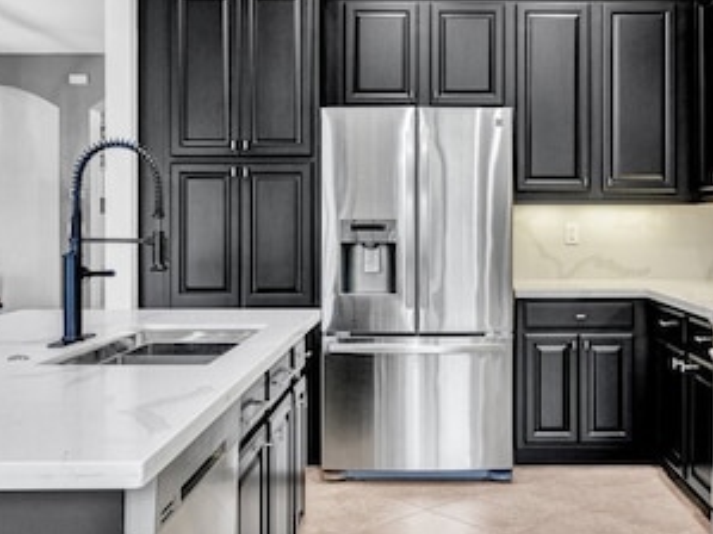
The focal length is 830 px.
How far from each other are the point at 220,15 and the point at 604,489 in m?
2.79

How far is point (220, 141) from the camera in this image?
3.94 meters

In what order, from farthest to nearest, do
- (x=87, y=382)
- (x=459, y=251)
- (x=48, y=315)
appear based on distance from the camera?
(x=459, y=251) > (x=48, y=315) > (x=87, y=382)

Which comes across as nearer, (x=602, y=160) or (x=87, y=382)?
(x=87, y=382)

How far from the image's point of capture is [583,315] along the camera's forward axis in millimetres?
3877

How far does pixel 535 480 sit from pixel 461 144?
5.22 feet

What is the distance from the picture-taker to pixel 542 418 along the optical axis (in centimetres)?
396

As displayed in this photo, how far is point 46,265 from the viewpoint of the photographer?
8727 mm

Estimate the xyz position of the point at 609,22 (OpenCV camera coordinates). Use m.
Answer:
(1.27, -1.23, 3.99)

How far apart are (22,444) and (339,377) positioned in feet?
8.56

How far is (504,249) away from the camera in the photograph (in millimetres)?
3772

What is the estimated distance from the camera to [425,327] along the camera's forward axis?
3814 millimetres

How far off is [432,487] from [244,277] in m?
1.30

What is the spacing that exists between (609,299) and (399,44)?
64.1 inches

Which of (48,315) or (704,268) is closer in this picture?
(48,315)

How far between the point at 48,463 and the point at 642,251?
12.4 ft

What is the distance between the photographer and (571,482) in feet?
12.5

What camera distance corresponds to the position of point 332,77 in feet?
13.7

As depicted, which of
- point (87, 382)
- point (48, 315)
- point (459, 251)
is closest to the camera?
point (87, 382)

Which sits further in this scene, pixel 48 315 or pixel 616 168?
pixel 616 168

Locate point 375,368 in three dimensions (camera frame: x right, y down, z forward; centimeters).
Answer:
(10, 46, 384)

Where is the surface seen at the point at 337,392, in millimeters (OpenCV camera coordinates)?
(-75, 568, 3877)

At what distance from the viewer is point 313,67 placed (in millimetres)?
3879
